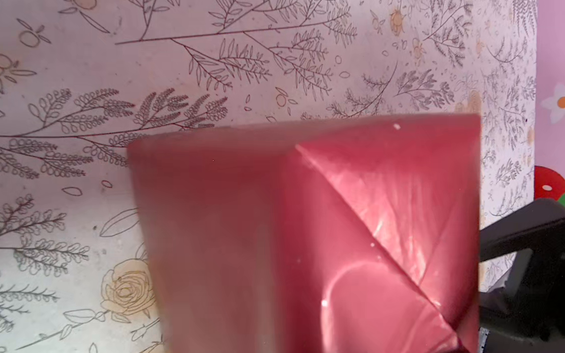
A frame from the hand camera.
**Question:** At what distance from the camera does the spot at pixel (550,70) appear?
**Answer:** It's roughly 0.563m from the lens.

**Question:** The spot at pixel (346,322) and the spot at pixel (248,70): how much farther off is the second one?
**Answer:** Depth difference is 0.132m.

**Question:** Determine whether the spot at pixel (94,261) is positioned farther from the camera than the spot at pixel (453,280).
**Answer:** yes

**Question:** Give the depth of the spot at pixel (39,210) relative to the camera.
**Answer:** About 0.153m from the camera.

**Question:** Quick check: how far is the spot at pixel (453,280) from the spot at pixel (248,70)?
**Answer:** Approximately 0.158m.

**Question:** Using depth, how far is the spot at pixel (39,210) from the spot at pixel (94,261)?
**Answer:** Best guess: 0.030m.

